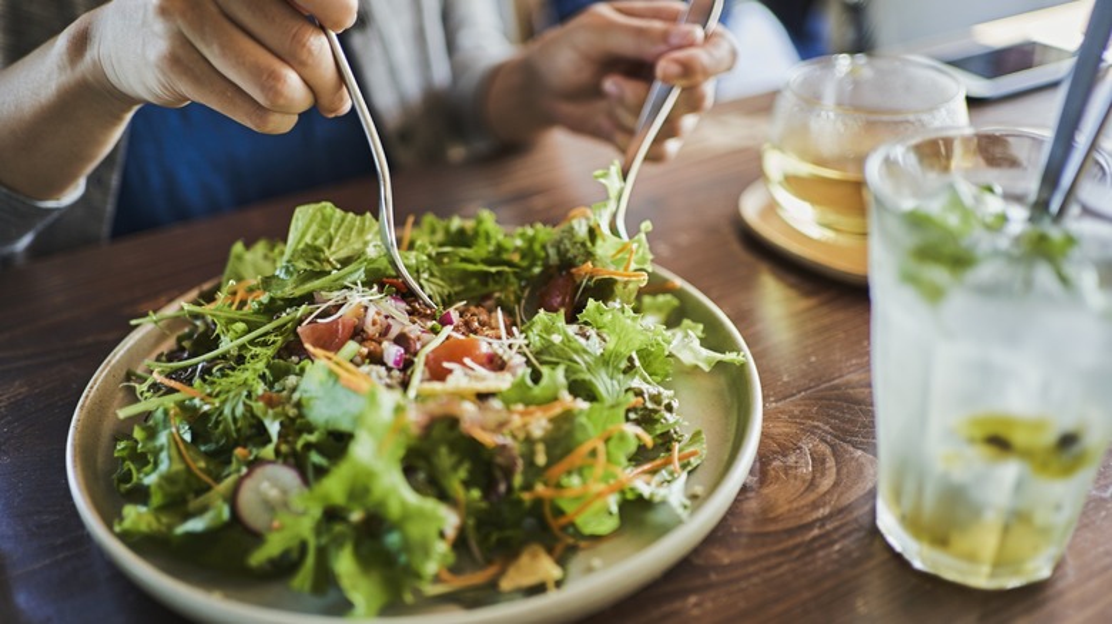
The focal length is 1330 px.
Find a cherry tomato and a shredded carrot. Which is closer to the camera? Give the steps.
Cherry tomato: pixel (458, 356), depth ≈ 49.1 cm
Shredded carrot: pixel (622, 485), depth ≈ 44.5 cm
Depths: 44.5 < 49.1
Closer: shredded carrot
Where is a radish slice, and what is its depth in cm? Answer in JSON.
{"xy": [265, 495], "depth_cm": 44.4}
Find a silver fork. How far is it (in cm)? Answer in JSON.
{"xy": [378, 165], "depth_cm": 53.3}
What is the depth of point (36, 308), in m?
0.631
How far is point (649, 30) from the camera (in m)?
0.711
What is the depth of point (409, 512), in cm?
41.1
